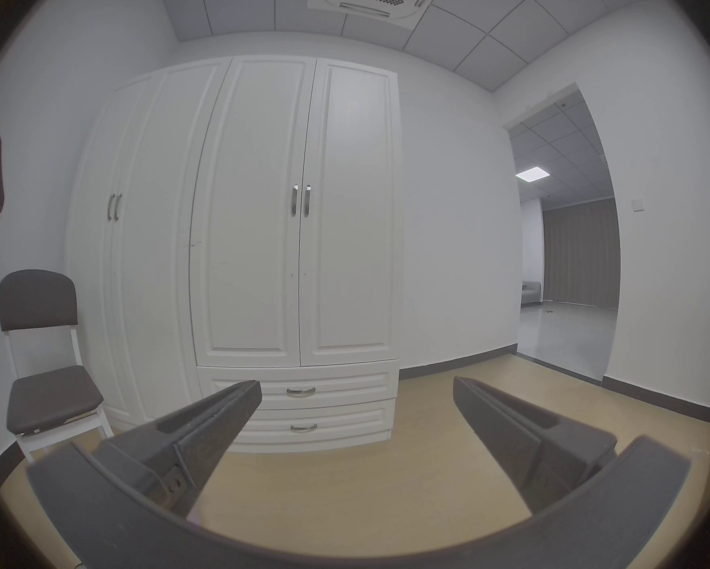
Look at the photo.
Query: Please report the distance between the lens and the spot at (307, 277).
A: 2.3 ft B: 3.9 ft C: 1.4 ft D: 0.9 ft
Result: A
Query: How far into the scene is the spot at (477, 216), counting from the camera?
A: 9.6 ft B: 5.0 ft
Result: B
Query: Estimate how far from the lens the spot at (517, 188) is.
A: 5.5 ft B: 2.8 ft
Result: A
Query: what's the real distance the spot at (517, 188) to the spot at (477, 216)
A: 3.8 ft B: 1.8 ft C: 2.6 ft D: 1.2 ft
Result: C
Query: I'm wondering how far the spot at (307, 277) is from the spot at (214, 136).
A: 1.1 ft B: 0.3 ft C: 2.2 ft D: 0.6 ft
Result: C
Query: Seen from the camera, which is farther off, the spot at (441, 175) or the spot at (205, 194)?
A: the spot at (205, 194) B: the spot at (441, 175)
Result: B
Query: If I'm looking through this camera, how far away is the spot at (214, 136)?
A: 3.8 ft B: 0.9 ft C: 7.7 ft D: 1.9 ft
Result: D
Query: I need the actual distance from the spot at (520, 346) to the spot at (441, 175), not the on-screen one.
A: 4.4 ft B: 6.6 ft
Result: B
